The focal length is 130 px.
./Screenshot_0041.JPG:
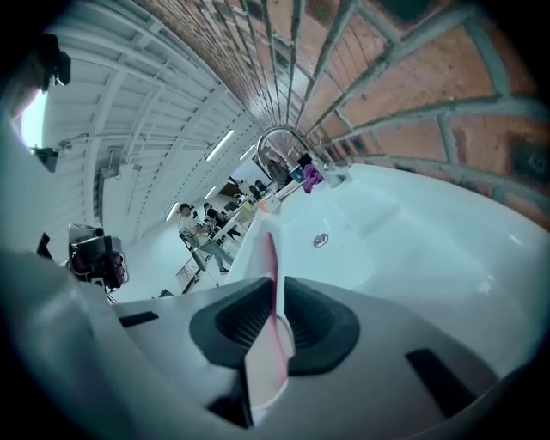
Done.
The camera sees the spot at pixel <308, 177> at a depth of 1.9 feet.
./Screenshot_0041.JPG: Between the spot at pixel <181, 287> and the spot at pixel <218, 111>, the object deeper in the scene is the spot at pixel <181, 287>.
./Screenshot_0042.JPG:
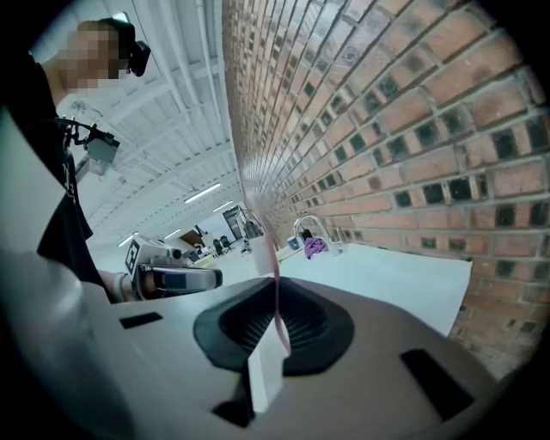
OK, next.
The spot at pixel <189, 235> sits 16.0 feet from the camera.
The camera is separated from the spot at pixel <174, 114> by 3.9 feet.
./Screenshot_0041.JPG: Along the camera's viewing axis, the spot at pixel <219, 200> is 17.0 feet out.
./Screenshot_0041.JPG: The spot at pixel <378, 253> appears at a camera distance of 0.5 feet.
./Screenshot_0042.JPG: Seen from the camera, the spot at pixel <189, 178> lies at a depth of 10.4 feet.
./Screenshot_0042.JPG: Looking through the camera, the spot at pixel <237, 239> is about 17.4 feet away.
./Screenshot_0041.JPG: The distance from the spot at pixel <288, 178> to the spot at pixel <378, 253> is 8.6 feet.
